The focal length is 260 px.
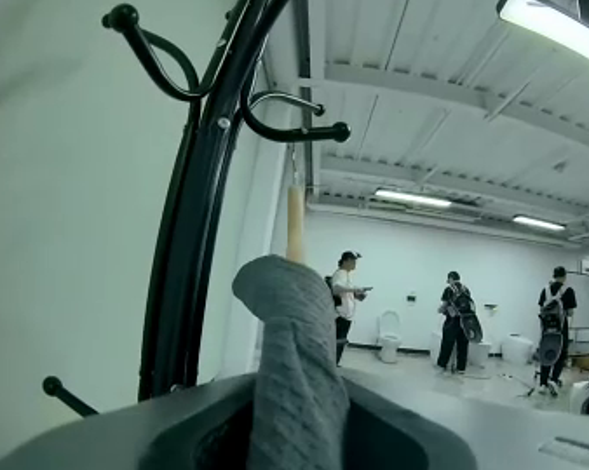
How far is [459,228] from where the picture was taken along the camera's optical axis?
3929 mm

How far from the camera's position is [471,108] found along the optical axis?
5.699ft

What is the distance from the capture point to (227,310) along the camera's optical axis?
63.77 inches

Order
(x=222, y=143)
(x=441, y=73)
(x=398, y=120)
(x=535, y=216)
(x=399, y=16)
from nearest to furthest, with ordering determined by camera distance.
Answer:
(x=222, y=143) → (x=399, y=16) → (x=441, y=73) → (x=398, y=120) → (x=535, y=216)

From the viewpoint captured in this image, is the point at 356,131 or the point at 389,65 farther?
the point at 356,131

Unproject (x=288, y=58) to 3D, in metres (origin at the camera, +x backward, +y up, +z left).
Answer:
(-1.521, 1.140, 0.044)

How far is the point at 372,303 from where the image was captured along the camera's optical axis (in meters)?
3.976

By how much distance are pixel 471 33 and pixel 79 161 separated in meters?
2.116

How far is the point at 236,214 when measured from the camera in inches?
61.21

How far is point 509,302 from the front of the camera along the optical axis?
3.736m

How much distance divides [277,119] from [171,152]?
115.5 cm

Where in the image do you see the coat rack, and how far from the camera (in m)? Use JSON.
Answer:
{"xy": [213, 166], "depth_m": 0.224}

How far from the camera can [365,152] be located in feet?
10.378

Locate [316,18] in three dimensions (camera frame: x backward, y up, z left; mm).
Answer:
(-1266, 1244, -117)

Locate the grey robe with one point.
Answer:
(297, 394)

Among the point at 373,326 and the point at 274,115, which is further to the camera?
the point at 373,326

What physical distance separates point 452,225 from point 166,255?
14.963ft

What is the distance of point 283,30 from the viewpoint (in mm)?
1300

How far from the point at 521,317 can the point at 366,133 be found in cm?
427.1
